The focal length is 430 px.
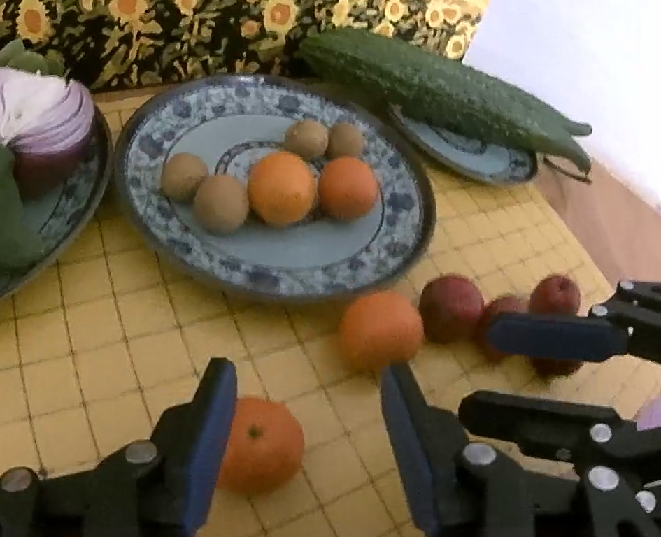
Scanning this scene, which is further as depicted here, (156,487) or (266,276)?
(266,276)

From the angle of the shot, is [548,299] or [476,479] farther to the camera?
[548,299]

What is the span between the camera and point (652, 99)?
1.169 feet

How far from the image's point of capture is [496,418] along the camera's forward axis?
0.126 m

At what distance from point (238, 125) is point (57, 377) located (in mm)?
178

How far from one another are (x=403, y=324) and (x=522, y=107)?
0.819 ft

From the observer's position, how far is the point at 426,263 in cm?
23.4

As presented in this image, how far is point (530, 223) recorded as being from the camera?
11.61 inches

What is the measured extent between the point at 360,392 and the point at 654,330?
127 millimetres

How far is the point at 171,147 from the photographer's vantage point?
0.219 meters

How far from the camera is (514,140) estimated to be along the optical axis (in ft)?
1.026

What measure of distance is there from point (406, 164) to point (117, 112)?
0.185 meters

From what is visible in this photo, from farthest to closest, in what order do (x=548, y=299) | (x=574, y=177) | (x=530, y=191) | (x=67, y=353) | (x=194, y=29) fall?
(x=574, y=177)
(x=530, y=191)
(x=194, y=29)
(x=548, y=299)
(x=67, y=353)

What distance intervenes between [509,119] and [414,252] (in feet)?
0.544

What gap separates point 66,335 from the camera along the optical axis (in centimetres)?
14.9

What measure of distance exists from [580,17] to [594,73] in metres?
0.065

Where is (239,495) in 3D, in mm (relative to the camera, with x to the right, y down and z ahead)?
(-32, 83, 138)

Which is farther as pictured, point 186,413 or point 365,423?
point 365,423

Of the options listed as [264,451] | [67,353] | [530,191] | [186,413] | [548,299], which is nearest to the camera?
[186,413]

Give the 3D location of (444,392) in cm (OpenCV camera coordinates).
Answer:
(5.4, 5.8, 19.0)

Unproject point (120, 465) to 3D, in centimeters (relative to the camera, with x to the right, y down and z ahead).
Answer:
(-4.0, 3.9, 7.0)

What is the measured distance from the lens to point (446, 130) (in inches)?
12.83

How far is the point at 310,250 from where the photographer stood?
20.7 centimetres
